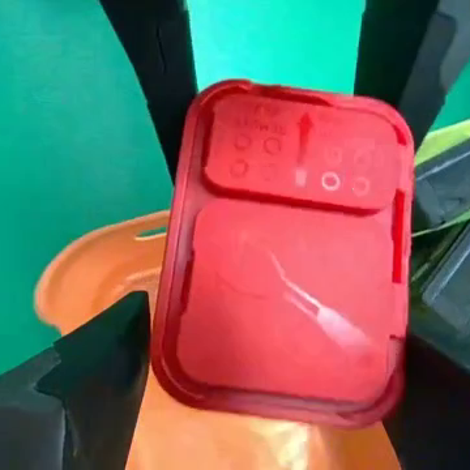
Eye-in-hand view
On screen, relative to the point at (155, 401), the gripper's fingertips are higher.
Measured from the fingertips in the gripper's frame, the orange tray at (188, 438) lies 25 mm to the left, 141 mm down and 94 mm forward.
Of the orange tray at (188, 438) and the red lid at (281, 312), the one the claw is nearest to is the red lid.
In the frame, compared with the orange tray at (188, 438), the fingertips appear higher.
